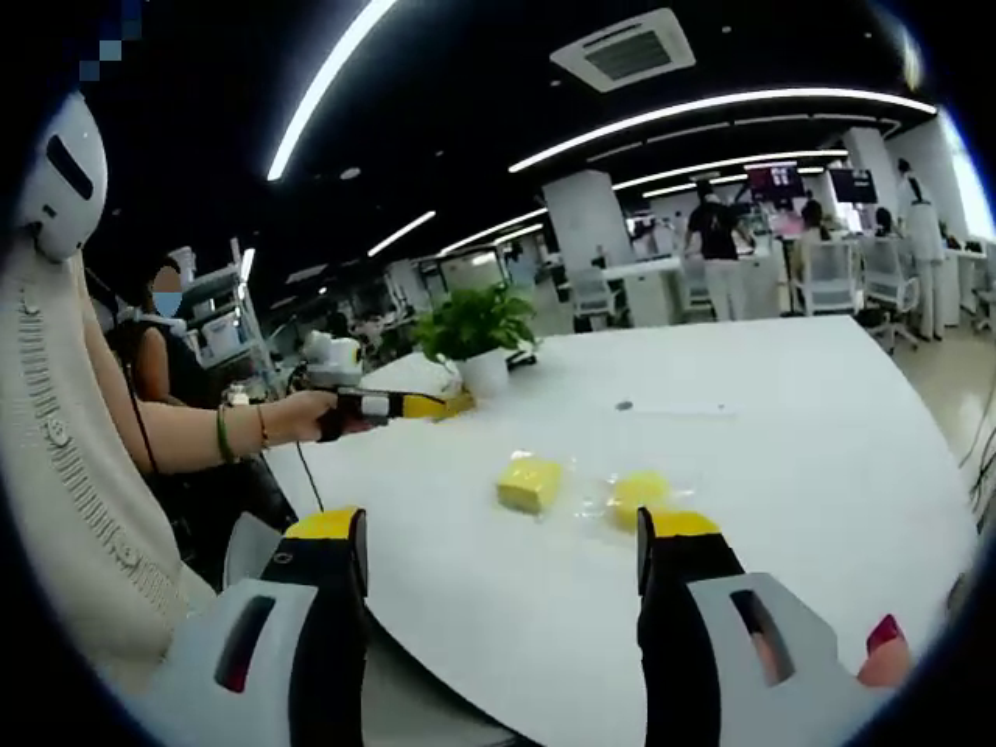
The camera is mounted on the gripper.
* **the square block est. width:** 0.089 metres
* **the square block observed depth:** 0.465 metres
